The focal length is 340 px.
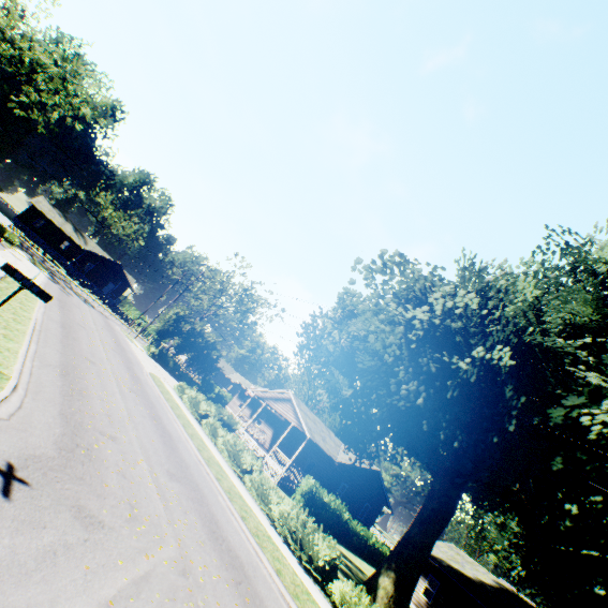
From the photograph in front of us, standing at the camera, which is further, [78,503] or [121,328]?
[121,328]

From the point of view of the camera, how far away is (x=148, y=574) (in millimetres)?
6348

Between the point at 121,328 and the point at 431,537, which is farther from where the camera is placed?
the point at 121,328

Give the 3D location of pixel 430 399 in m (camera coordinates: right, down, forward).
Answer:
(4.96, 3.76, 13.40)

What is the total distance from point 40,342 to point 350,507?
1214 inches

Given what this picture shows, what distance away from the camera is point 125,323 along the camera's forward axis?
5373cm

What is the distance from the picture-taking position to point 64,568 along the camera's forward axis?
504 cm

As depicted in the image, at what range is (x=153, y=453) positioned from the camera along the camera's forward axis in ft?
40.4

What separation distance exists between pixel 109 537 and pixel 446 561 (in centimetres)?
3045

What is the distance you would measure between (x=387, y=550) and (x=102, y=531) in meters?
32.4

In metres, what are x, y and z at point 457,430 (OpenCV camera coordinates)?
(5.59, 4.63, 12.47)

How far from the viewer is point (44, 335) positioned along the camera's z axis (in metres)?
14.8

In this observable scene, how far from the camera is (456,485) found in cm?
1748

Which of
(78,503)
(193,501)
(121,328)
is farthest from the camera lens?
(121,328)

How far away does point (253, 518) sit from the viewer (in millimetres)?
14239

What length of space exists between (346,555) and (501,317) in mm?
20322

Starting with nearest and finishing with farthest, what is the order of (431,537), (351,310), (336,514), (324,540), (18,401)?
(18,401) → (324,540) → (431,537) → (351,310) → (336,514)

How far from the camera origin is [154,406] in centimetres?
1890

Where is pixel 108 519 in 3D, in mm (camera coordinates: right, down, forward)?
(-3914, 4339, 6880)

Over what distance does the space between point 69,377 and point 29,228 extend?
60.6 metres

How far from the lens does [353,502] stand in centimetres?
3349

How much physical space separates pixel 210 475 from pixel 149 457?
4.52m

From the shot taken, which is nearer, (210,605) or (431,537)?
(210,605)
